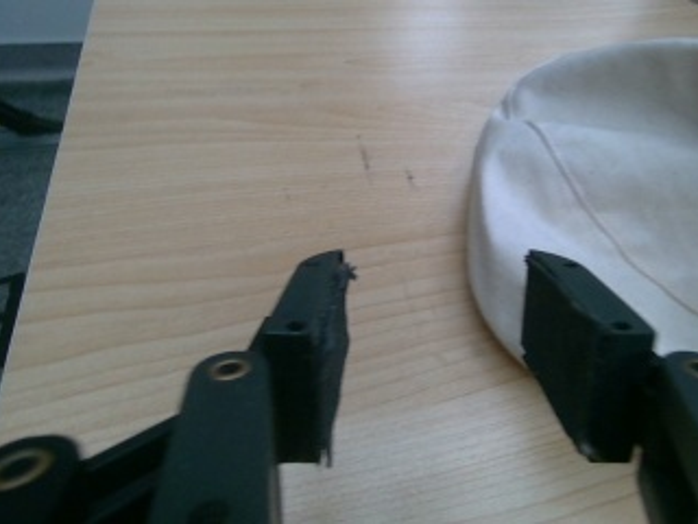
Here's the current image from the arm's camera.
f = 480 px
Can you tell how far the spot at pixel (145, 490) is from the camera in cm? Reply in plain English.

Relative to the camera, the spot at pixel (145, 490) sits at a depth of 6.5 cm.

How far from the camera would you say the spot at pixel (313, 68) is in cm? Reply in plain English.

The spot at pixel (313, 68) has a depth from the camera of 30.6 cm.

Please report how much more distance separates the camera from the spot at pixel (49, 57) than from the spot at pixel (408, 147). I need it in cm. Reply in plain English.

The camera's distance to the spot at pixel (49, 57) is greater than its distance to the spot at pixel (408, 147) by 103.7 cm.

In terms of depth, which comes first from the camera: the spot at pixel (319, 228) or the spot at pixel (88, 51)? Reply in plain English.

Comparing the spot at pixel (319, 228) and the spot at pixel (88, 51), the smaller distance from the camera belongs to the spot at pixel (319, 228).

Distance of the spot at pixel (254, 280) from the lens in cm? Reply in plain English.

The z-distance from the camera to the spot at pixel (254, 280) is 20.0 cm.

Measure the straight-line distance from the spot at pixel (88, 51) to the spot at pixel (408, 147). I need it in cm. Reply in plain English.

distance from the spot at pixel (88, 51) to the spot at pixel (408, 147) is roughly 21.1 cm

